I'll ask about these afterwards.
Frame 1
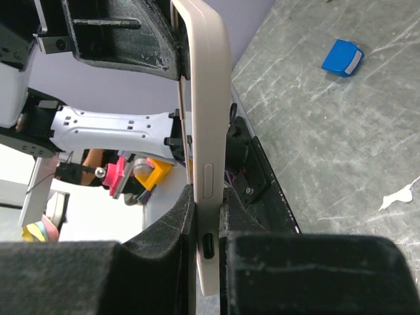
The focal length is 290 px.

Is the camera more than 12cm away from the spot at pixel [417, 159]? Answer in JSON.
{"estimate": true}

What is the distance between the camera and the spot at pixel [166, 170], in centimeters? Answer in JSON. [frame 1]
{"estimate_cm": 88.6}

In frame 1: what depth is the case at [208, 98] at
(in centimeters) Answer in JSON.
{"estimate_cm": 9.0}

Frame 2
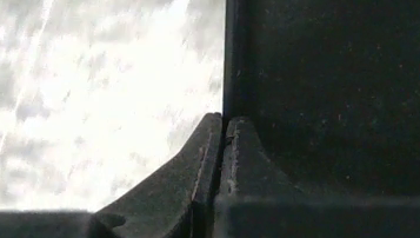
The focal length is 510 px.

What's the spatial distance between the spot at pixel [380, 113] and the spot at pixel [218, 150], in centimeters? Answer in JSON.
{"estimate_cm": 6.3}

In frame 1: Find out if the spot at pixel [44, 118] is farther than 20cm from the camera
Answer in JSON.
{"estimate": true}

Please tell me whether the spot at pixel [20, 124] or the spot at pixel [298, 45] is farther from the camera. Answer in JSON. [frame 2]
{"estimate": "spot at pixel [20, 124]"}

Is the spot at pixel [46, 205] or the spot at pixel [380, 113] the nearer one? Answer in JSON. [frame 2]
{"estimate": "spot at pixel [380, 113]"}

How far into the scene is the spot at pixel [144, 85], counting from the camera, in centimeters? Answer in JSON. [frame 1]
{"estimate_cm": 72.3}

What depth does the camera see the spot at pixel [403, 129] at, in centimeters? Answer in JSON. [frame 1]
{"estimate_cm": 28.4}

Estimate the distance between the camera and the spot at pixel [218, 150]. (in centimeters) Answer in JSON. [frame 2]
{"estimate_cm": 11.4}

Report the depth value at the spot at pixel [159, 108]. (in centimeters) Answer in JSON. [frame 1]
{"estimate_cm": 77.0}

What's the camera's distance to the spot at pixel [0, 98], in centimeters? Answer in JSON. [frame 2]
{"estimate_cm": 19.3}

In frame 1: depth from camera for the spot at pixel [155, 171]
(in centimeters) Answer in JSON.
{"estimate_cm": 88.2}

